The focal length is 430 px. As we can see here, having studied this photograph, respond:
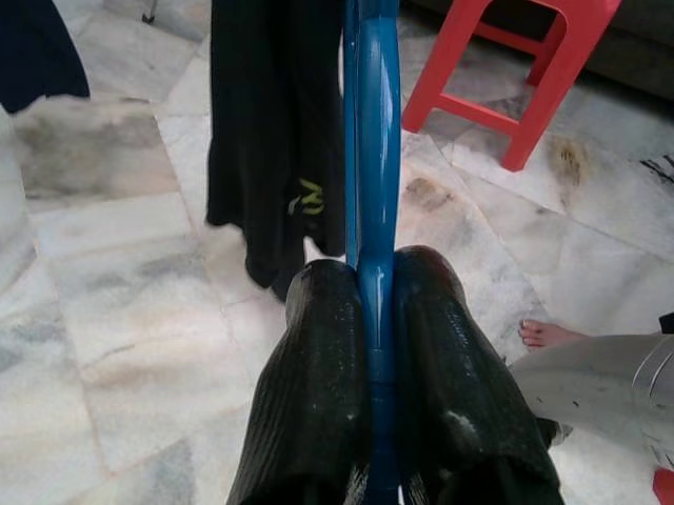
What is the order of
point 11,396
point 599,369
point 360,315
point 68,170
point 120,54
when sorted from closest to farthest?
point 360,315
point 599,369
point 11,396
point 68,170
point 120,54

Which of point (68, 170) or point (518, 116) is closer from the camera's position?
point (68, 170)

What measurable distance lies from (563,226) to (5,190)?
1.260 m

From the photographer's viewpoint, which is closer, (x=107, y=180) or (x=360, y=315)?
(x=360, y=315)

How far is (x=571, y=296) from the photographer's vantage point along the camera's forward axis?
0.956 meters

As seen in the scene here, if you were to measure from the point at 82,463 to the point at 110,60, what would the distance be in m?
0.942

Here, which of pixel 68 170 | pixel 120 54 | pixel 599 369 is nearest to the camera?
pixel 599 369

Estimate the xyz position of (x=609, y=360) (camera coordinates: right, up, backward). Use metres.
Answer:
(0.210, -0.085, -0.335)

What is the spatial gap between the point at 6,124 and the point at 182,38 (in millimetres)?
477

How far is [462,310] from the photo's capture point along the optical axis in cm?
7.1

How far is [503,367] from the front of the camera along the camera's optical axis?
6.5cm

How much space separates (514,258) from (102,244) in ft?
2.932

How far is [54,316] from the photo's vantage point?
2.641 feet

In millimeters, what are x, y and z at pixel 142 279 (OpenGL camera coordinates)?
(-398, -54, -854)

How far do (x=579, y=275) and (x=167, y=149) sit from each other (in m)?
0.994

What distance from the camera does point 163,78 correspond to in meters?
1.086

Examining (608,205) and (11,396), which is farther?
(608,205)

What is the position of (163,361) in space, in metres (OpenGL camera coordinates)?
(-0.329, -0.202, -0.791)

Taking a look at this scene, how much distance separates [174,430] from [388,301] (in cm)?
78.6

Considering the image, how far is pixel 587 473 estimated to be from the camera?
32.97 inches

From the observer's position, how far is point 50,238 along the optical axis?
0.871 metres

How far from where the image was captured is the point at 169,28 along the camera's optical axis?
116.6 centimetres

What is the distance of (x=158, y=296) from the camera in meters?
0.843
